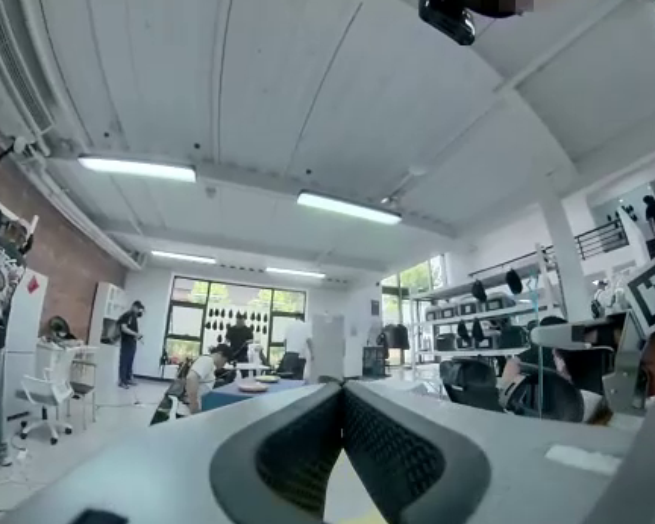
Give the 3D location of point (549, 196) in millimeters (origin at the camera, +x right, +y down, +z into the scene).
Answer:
(2610, -799, 1961)

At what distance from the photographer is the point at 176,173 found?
1856 mm

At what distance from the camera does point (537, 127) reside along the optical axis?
129.0 centimetres

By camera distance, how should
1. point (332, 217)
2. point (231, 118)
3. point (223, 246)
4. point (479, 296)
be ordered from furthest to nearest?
1. point (223, 246)
2. point (332, 217)
3. point (479, 296)
4. point (231, 118)

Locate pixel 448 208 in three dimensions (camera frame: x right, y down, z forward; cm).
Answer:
(169.8, -77.2, 294.2)

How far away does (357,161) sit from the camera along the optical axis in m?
2.267

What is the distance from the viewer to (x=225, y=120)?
1.800m

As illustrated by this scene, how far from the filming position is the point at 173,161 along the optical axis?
222.2 cm

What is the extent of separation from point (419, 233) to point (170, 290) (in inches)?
219.34

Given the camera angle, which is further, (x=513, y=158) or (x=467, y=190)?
(x=467, y=190)

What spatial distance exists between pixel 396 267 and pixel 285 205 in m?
3.006

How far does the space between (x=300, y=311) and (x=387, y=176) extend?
4.389 metres

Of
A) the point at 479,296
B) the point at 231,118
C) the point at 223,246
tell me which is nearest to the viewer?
the point at 231,118

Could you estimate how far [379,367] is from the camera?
20.456 ft

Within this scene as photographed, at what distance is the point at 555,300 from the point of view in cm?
154.5

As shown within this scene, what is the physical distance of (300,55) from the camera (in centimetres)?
127.1

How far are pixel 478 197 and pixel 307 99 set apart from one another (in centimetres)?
243.2

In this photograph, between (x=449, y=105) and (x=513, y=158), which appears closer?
(x=449, y=105)

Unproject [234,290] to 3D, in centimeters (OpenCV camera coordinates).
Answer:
(-231.5, 69.1, 548.2)

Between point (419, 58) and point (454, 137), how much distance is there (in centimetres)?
86.1

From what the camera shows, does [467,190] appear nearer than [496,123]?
No

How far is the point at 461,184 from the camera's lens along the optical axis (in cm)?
241.1

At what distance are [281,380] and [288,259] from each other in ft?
8.617
